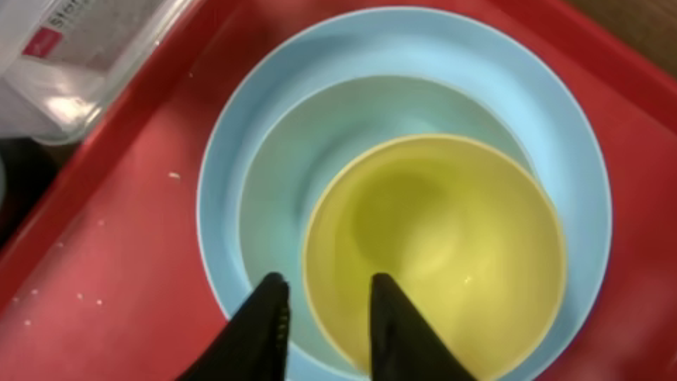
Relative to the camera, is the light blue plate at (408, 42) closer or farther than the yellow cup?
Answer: Farther.
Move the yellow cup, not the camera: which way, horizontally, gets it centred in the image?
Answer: Left.
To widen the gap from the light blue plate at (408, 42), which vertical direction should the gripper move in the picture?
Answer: Down.
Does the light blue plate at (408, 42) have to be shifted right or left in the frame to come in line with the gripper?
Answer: Left.
